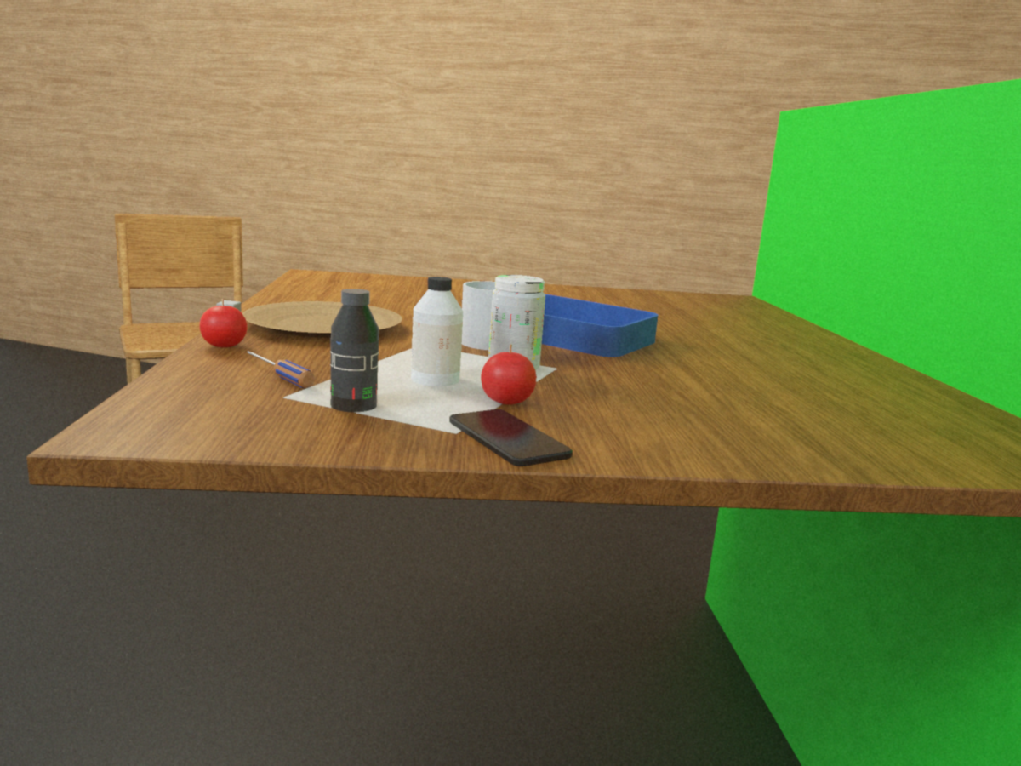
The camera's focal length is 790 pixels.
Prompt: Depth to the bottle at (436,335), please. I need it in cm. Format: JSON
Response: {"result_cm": 95.9}

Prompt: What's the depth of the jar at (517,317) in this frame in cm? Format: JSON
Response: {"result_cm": 103.1}

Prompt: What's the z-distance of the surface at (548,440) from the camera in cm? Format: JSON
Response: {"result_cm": 78.8}

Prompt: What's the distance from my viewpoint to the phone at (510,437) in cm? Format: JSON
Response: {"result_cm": 78.8}

